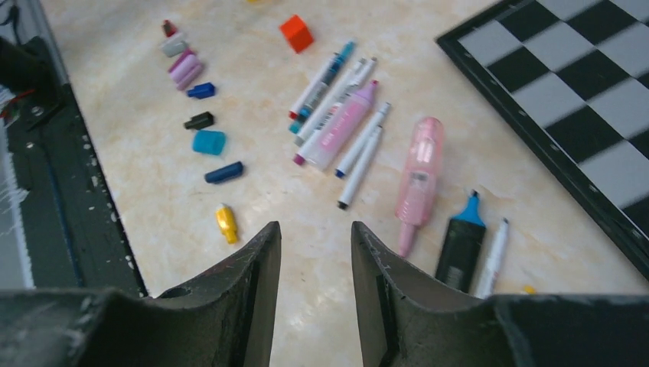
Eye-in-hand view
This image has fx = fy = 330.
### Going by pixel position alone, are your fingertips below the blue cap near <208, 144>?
yes

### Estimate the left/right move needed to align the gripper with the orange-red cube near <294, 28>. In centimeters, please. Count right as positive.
-2.8

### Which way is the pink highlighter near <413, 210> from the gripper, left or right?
right

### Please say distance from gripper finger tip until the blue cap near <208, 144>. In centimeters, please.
24.3

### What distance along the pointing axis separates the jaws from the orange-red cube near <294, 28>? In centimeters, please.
27.7

